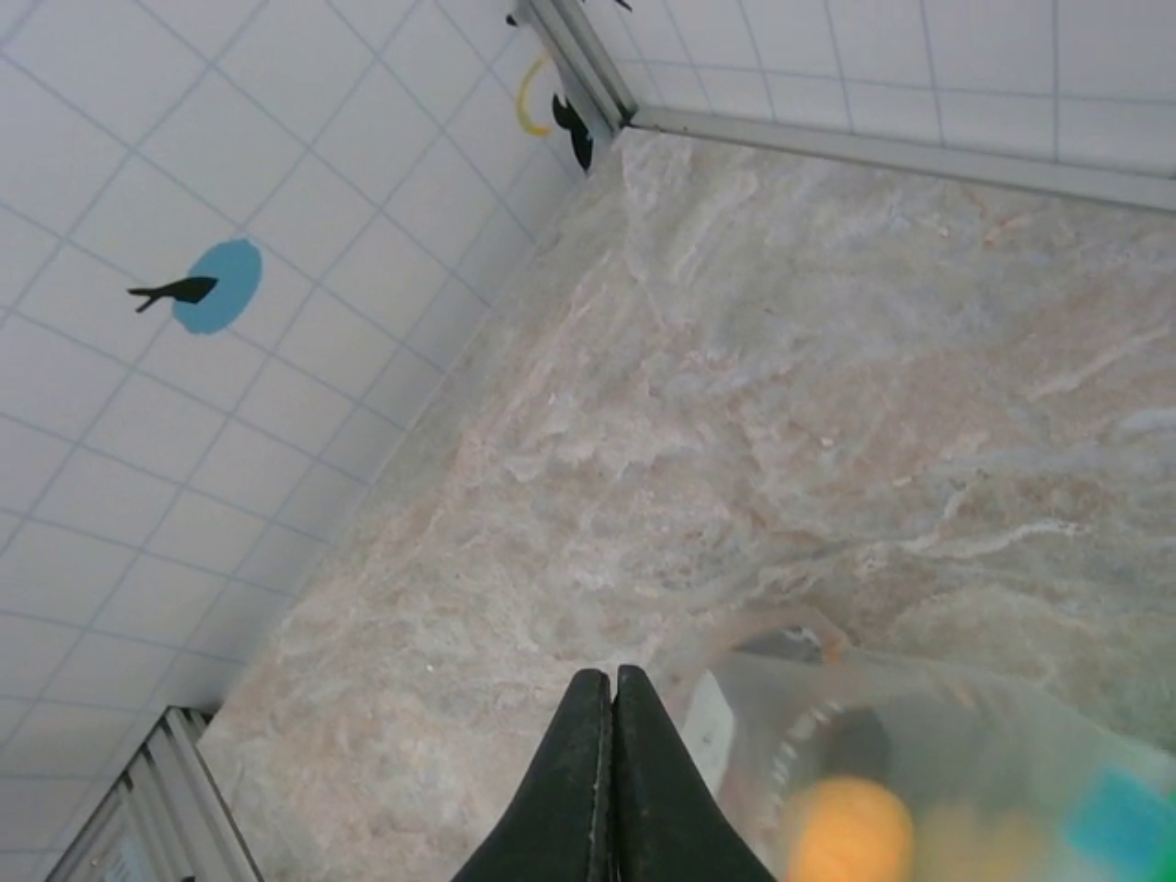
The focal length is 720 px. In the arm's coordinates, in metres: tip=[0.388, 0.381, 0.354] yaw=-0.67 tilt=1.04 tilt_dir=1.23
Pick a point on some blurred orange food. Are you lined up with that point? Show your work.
Blurred orange food: pixel (851, 831)
Spot straight below the gripper: (932, 798)
Gap right in the image ≈ -0.026 m
Gap up in the image ≈ -0.014 m
Image right, in the arm's axes = (cos(yaw), sin(yaw)) = (cos(-0.67), sin(-0.67)) = (0.784, -0.621)
Image up, in the arm's axes = (-sin(yaw), cos(yaw)) = (0.621, 0.784)
Move = gap right * image right + gap up * image up = -0.026 * (0.784, -0.621) + (-0.014) * (0.621, 0.784) = (-0.029, 0.005) m
New position = tip + move = (0.388, 0.381) + (-0.029, 0.005) = (0.359, 0.386) m
Length of the move = sqrt((-0.029)^2 + 0.005^2) = 0.029 m
Lined up (within 0.02 m)? 0.029 >= 0.02, so no
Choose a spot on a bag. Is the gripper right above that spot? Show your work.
Bag: pixel (956, 737)
Spot straight below the gripper: (932, 798)
Gap right in the image ≈ 0.015 m
Gap up in the image ≈ 0.026 m
Image right, in the arm's axes = (cos(yaw), sin(yaw)) = (cos(-0.67), sin(-0.67)) = (0.784, -0.621)
Image up, in the arm's axes = (-sin(yaw), cos(yaw)) = (0.621, 0.784)
Move = gap right * image right + gap up * image up = 0.015 * (0.784, -0.621) + 0.026 * (0.621, 0.784) = (0.028, 0.011) m
New position = tip + move = (0.388, 0.381) + (0.028, 0.011) = (0.416, 0.392) m
Length of the move = sqrt(0.028^2 + 0.011^2) = 0.030 m
Lined up (within 0.02 m)? 0.030 >= 0.02, so no
